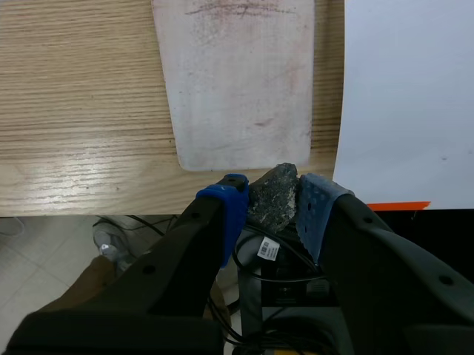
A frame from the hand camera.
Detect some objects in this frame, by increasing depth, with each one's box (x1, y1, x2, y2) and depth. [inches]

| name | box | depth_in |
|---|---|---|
| white rectangular board | [153, 0, 315, 171] | 5.0 |
| white rectangular board | [334, 0, 474, 209] | 5.3 |
| orange strip | [368, 201, 430, 212] | 6.0 |
| gray shoe | [93, 220, 135, 274] | 32.5 |

